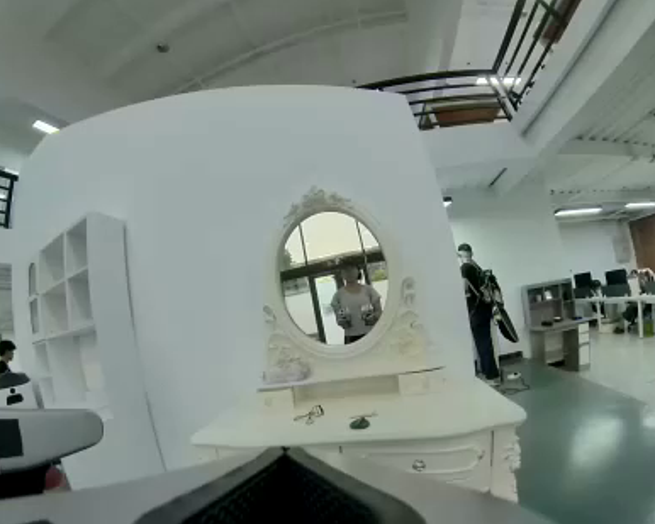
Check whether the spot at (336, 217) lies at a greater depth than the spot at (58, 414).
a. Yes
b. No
a.

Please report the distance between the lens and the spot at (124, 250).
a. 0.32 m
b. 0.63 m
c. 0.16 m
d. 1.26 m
d.

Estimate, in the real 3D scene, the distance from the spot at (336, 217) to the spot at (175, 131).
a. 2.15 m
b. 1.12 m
b.

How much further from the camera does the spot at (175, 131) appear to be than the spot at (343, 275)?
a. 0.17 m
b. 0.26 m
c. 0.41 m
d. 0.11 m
b.

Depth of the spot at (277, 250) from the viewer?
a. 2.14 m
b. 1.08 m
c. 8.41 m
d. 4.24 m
b.

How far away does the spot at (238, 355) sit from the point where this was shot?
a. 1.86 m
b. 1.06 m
b.

